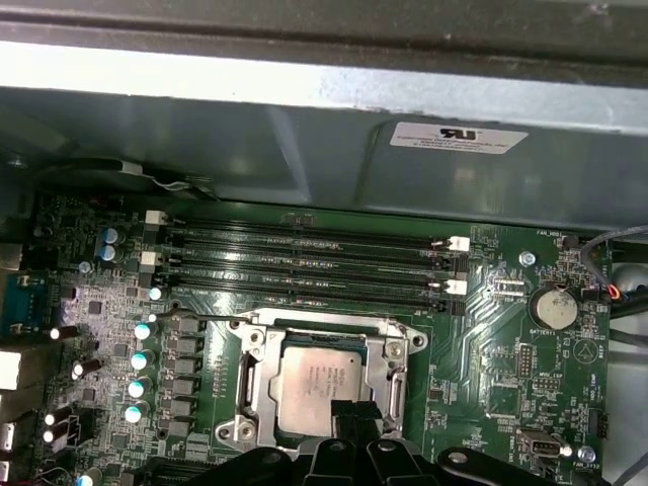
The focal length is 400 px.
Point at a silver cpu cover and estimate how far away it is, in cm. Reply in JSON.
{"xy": [291, 379], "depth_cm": 19.6}
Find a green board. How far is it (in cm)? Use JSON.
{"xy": [496, 374], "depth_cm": 20.1}
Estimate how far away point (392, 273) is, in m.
0.20
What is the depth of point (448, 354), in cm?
20.3
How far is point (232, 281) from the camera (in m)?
0.21
